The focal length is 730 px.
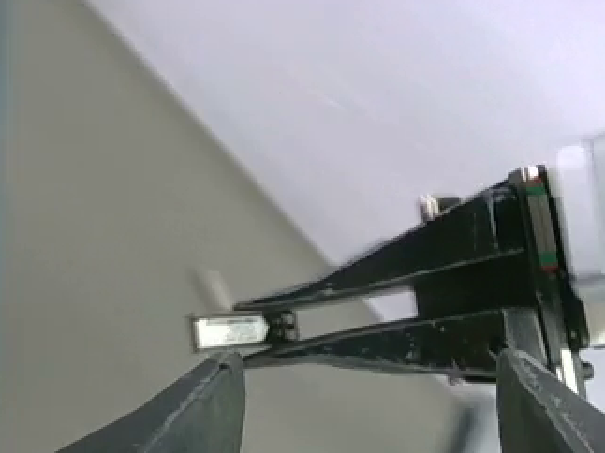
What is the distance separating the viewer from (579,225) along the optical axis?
0.176 metres

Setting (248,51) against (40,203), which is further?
(248,51)

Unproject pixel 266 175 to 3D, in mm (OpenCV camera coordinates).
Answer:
(-40, -59, 862)

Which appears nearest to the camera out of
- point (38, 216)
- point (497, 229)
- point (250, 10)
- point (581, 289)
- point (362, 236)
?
point (581, 289)

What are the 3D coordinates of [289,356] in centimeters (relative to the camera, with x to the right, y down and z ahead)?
(-0.5, 4.9, 27.6)

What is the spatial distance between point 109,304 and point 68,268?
0.145ft

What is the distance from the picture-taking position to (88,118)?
2.402ft

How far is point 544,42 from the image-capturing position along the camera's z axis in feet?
2.299

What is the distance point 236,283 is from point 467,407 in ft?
1.138

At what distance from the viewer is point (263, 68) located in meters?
0.845

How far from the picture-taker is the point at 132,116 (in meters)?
0.772

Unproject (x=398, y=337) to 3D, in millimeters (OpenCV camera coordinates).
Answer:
(34, 39, 255)

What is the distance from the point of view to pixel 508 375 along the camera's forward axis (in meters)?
0.132

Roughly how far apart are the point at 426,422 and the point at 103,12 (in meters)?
0.603

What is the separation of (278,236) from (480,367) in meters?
0.593

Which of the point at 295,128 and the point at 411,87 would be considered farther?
the point at 295,128

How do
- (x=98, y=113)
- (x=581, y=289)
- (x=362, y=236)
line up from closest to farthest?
(x=581, y=289) → (x=98, y=113) → (x=362, y=236)

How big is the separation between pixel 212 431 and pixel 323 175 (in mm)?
755

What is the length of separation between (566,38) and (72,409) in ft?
1.793

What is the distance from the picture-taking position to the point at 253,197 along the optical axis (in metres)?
0.828

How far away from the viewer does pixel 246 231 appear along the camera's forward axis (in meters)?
0.787

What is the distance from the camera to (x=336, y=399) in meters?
0.736

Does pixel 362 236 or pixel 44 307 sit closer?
pixel 44 307
